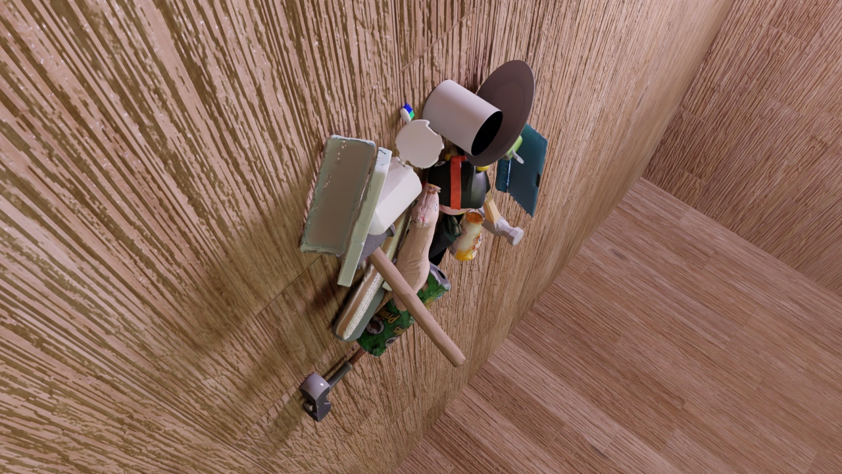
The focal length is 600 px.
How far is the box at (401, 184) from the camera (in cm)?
87.9
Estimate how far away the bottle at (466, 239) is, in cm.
125.1
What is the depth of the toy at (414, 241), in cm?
108.0
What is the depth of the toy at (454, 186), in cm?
105.1
